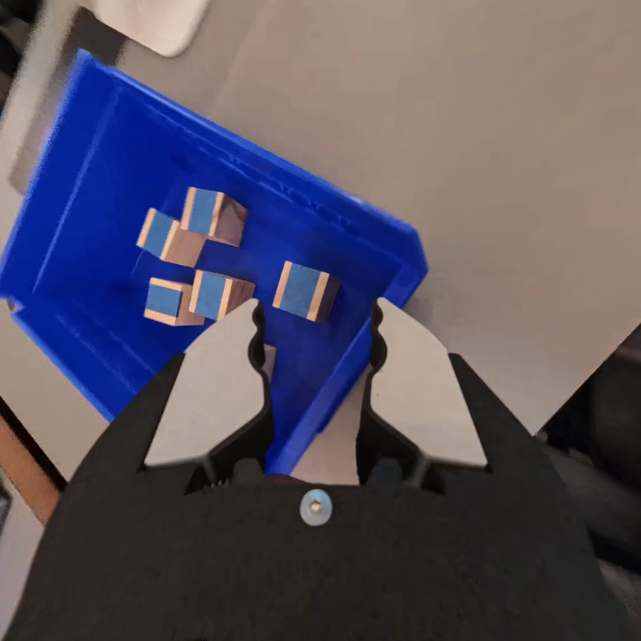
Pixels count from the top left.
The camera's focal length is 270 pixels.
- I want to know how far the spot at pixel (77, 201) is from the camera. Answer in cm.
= 24.3
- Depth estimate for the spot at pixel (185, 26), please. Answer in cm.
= 29.2
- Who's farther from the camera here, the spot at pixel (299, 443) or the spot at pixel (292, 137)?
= spot at pixel (292, 137)
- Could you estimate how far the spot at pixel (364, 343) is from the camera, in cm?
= 18.7
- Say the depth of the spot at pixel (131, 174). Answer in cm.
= 26.5
